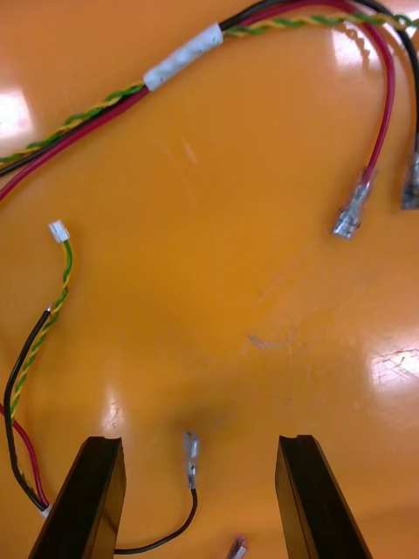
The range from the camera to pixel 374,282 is 4.6 inches.
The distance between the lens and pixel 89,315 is 4.6 inches.
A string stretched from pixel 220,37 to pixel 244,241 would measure 2.2 inches.
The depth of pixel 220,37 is 3.6 inches.
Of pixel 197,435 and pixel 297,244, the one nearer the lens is pixel 297,244.
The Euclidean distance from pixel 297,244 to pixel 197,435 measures 3.3 inches.
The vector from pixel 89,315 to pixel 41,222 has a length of 1.3 inches.
